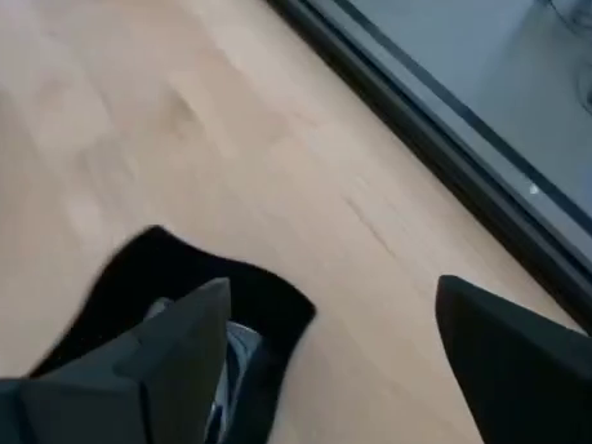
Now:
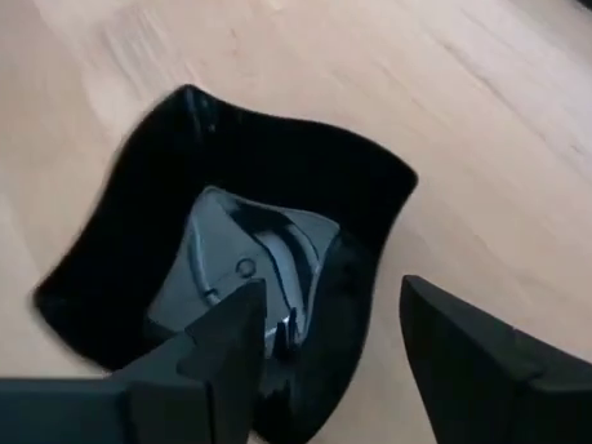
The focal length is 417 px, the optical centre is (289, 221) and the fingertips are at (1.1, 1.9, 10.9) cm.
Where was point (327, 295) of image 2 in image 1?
[248, 393]
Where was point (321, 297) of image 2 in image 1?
[243, 395]
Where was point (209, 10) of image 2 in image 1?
[173, 151]
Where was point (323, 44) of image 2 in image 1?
[259, 191]
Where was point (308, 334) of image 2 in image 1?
[231, 428]
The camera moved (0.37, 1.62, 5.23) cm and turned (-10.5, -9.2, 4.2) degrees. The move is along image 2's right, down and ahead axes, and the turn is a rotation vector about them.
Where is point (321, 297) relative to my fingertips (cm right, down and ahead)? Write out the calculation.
Same point in image 1: (243, 395)
Lens distortion: small, but there's too little parallax to triangulate reliably
Depth ≈ 12.0 cm
Right of the camera = (x - centre x) * depth / focal length = (321 - 289) * 12.0 / 417 = 0.9 cm
Down from the camera = (y - centre y) * depth / focal length = (297 - 221) * 12.0 / 417 = 2.2 cm
Offset = (right, down, depth) - fingertips = (0.9, 2.2, 12.0) - (1.1, 1.9, 10.9) = (-0.2, 0.3, 1.1) cm
If I closed now, would that point be between the fingertips? maybe
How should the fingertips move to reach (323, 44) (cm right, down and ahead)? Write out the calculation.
Same point in image 1: (259, 191)
Lens distortion: small
With the camera's turn undone = (259, 191) rotated by (10.5, 9.2, -4.2) degrees = (321, 112)
Shift in y = 112 - 44 = 68 px
Pixels from centre = 112 - 221 = -109 px
Depth = (focal length * move down - pixels from centre * move ahead) / shift = (417 * 1.62 - (-109) * 5.23) / 68 = (675.54 - (-570.07)) / 68 = 1245.61 / 68 = 18.3 cm
Right of the camera = (x - centre x) * depth / focal length = (323 - 289) * 18.3 / 417 = 1.5 cm
Down from the camera = (y - centre y) * depth / focal length = (44 - 221) * 18.3 / 417 = -7.8 cm
Offset = (right, down, depth) - fingertips = (1.5, -7.8, 18.3) - (1.1, 1.9, 10.9) = (0.4, -9.7, 7.4) cm
If I closed now, would that point be between the fingertips? no
